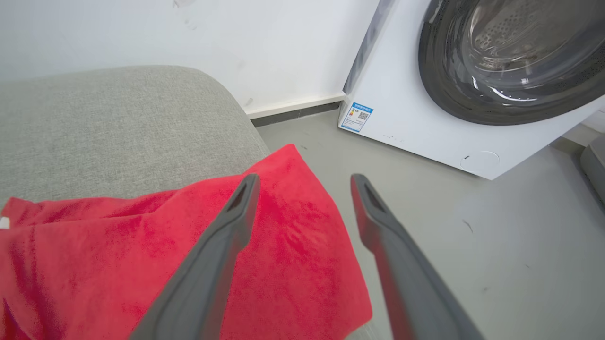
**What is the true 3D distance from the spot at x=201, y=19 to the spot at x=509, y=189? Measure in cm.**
112.1 cm

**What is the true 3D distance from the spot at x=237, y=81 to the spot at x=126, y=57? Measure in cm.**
24.2 cm

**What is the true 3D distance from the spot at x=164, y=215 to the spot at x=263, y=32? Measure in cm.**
52.4 cm

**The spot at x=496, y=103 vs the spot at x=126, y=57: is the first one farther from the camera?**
yep

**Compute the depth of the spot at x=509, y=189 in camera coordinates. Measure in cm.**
83.8 cm

